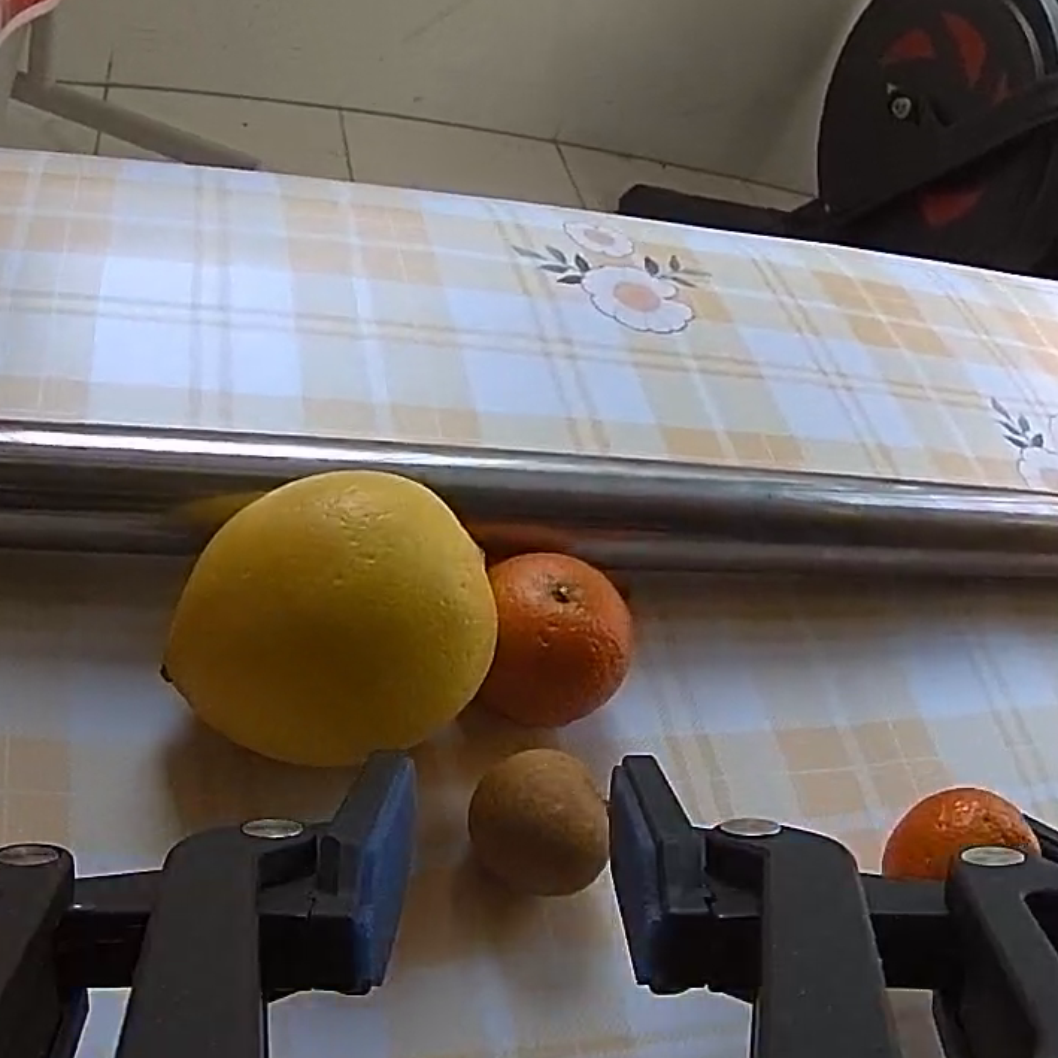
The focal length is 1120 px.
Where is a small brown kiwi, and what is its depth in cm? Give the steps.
Position in the image: (539, 824)
Opposite edges: (537, 749), (537, 896)
Span in the image = 896 - 749 = 147 px
Real span ≈ 2.9 cm
Distance from the camera = focal length × real span / span in the image = 1120 × 2.9 / 147 = 22.1 cm
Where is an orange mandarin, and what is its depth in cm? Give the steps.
Position in the image: (561, 637)
Opposite edges: (550, 726), (565, 556)
Span in the image = √((565 - 550)² + (726 - 556)²) = 171 px
Real span ≈ 3.6 cm
Distance from the camera = focal length × real span / span in the image = 1120 × 3.6 / 171 = 23.6 cm
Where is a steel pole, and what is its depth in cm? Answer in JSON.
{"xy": [678, 493], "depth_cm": 26.9}
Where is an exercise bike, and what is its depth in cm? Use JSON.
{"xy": [1021, 90], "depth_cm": 99.2}
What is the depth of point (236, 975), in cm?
7.6
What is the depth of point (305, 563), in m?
0.193
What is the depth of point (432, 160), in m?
1.339
